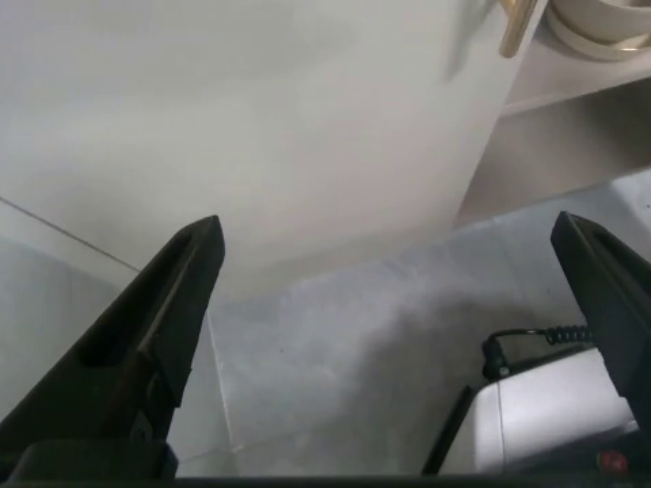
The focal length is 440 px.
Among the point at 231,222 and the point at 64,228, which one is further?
the point at 231,222

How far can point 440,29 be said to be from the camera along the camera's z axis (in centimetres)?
27.1

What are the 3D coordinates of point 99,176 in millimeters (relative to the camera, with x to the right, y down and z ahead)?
(-150, -45, 307)

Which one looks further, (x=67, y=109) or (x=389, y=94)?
(x=389, y=94)

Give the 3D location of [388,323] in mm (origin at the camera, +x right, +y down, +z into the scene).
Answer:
(112, 140, 779)

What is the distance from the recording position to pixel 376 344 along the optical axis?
2.526ft

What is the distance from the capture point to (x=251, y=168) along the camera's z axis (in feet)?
1.155

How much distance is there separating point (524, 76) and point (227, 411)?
2.180 feet

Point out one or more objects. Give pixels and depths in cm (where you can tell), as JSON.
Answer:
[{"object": "bowl", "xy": [610, 14]}, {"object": "gold handle", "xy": [517, 25], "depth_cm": 25.1}]

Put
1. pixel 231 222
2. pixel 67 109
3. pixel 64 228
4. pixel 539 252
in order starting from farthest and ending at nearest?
pixel 539 252, pixel 231 222, pixel 64 228, pixel 67 109

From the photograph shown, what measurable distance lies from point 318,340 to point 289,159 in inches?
19.12

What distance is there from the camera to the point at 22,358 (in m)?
0.363

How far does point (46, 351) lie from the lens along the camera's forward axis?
0.390m

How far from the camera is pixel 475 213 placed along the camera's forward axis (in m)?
0.702

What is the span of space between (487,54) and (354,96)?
10.0 centimetres

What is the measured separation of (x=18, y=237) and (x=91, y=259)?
7.0 cm

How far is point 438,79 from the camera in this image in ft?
1.039

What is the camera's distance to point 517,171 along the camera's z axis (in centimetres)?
71.7
